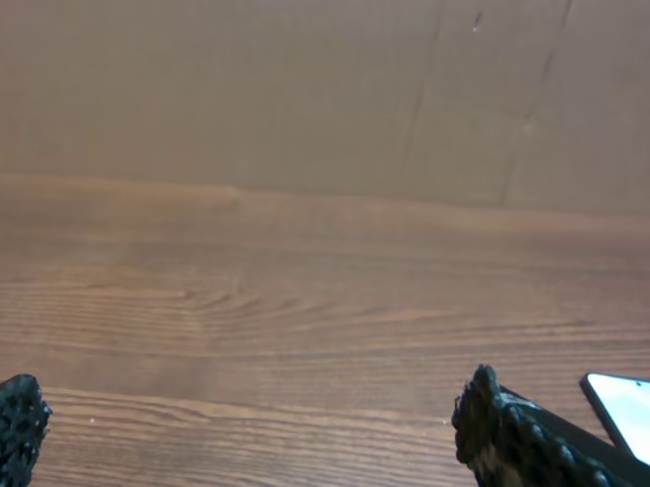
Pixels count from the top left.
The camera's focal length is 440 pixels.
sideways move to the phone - right: 269 millimeters
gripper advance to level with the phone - 154 millimeters
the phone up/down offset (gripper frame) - down: 165 millimeters
